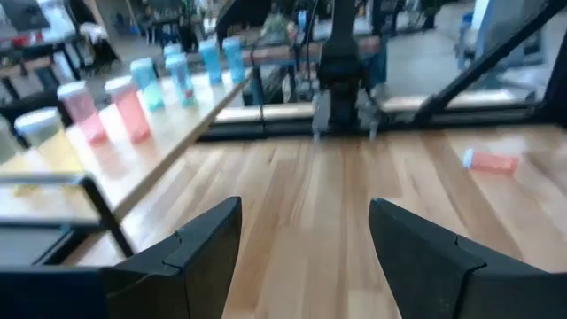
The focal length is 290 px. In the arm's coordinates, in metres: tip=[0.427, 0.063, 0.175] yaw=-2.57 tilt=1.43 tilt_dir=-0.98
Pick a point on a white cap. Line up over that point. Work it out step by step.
White cap: at (72, 89)
Going straight down, the gripper lands: below the picture
Gap right in the picture ≈ -0.228 m
Gap up in the picture ≈ 0.205 m
Picture right, in the arm's axes = (cos(yaw), sin(yaw)) = (cos(-2.57), sin(-2.57)) = (-0.841, -0.541)
Picture up, in the arm's axes = (-sin(yaw), cos(yaw)) = (0.541, -0.841)
Move = gap right × picture right + gap up × picture up = -0.228 × (-0.841, -0.541) + 0.205 × (0.541, -0.841) = (0.303, -0.049) m
Goal = tip + move = (0.427, 0.063) + (0.303, -0.049) = (0.730, 0.014) m
Length of the move = √(0.303² + (-0.049)²) = 0.307 m
Already lined up (within 0.02 m)? 0.307 ≥ 0.02, so no
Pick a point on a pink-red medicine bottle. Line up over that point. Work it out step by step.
Pink-red medicine bottle: at (119, 87)
Going straight down, the gripper lands: below the picture
Gap right in the picture ≈ -0.170 m
Gap up in the picture ≈ 0.190 m
Picture right, in the arm's axes = (cos(yaw), sin(yaw)) = (cos(-2.57), sin(-2.57)) = (-0.841, -0.541)
Picture up, in the arm's axes = (-sin(yaw), cos(yaw)) = (0.541, -0.841)
Move = gap right × picture right + gap up × picture up = -0.170 × (-0.841, -0.541) + 0.190 × (0.541, -0.841) = (0.246, -0.068) m
Goal = tip + move = (0.427, 0.063) + (0.246, -0.068) = (0.673, -0.005) m
Length of the move = √(0.246² + (-0.068)²) = 0.255 m
Already lined up (within 0.02 m)? 0.255 ≥ 0.02, so no
